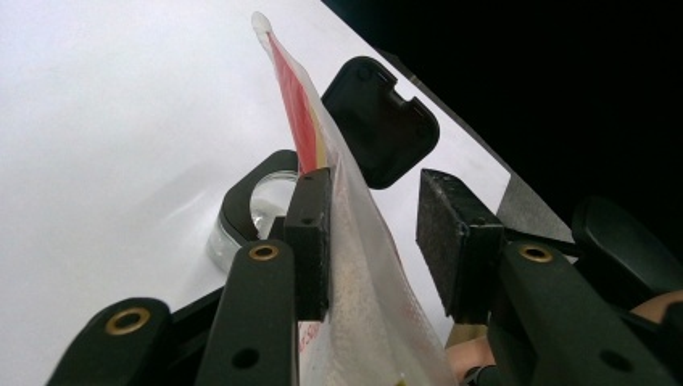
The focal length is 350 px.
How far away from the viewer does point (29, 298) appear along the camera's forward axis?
0.697 ft

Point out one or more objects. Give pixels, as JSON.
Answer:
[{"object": "open jar", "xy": [253, 211]}]

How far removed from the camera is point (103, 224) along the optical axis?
24.7 cm

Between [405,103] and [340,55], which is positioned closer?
[405,103]

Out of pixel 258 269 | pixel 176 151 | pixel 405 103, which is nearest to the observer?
pixel 258 269

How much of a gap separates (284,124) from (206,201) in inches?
4.50

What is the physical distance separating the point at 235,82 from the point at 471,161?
0.987 feet

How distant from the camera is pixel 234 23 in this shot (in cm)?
38.0

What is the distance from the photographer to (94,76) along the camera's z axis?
28.8 centimetres

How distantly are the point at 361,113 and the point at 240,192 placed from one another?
0.289 feet

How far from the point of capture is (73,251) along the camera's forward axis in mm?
232

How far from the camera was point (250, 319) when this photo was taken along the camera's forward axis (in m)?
0.056

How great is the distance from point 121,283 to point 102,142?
11.2cm

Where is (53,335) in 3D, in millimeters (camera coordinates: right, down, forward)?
(-174, 86, 210)

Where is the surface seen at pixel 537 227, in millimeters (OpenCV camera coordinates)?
(853, 150, 1518)

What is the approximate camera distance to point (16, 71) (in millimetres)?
264

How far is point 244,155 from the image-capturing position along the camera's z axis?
319 mm

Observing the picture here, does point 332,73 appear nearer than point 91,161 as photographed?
No
